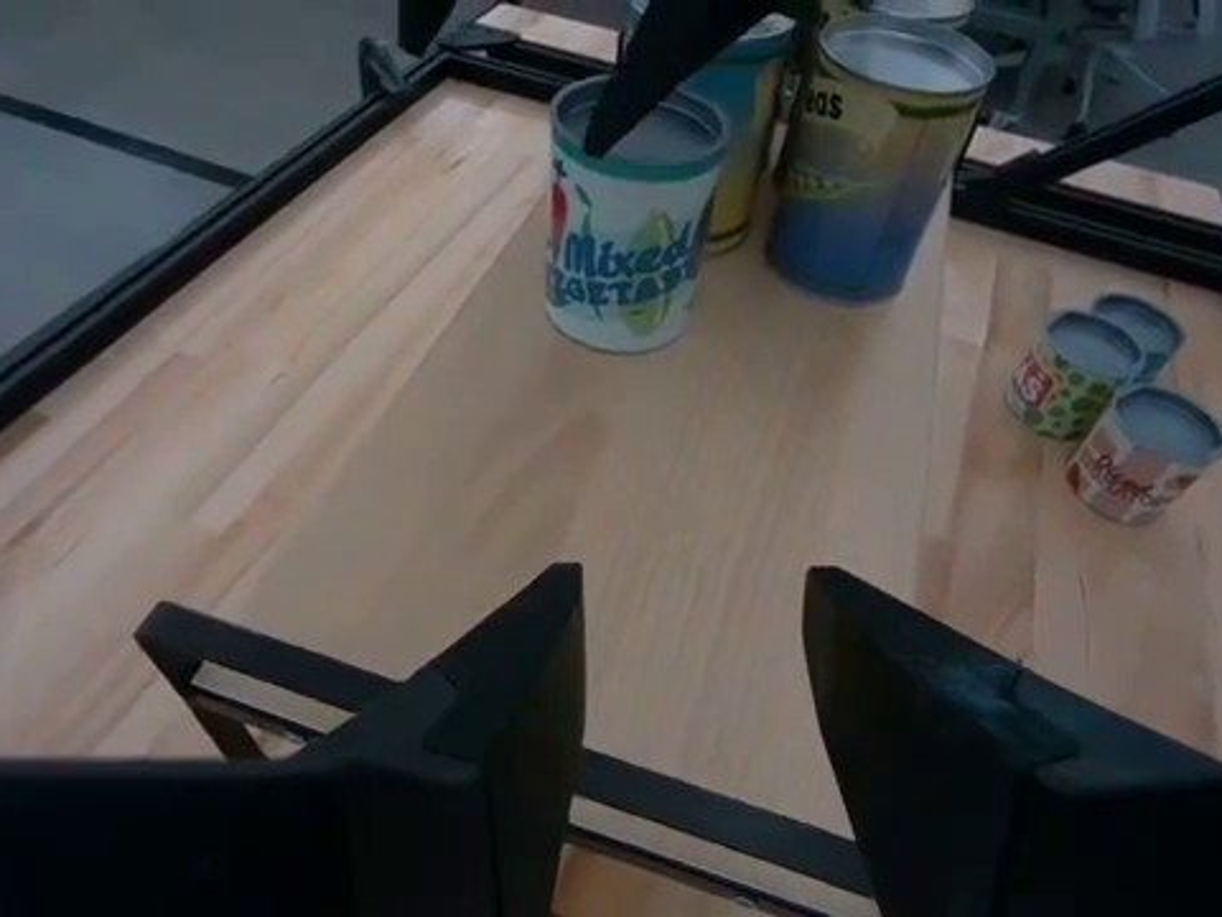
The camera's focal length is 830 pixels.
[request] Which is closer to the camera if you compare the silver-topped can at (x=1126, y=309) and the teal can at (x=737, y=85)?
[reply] The teal can is closer to the camera.
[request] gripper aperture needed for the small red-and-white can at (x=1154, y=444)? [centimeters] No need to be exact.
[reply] 8 cm or so.
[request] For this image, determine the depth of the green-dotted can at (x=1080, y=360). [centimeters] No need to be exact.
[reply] Depth: 51 cm.
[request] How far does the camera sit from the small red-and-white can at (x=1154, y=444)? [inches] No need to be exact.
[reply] The small red-and-white can at (x=1154, y=444) sits about 18 in away.
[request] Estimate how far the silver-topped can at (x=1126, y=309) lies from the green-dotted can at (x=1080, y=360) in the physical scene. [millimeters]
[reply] ~121 mm
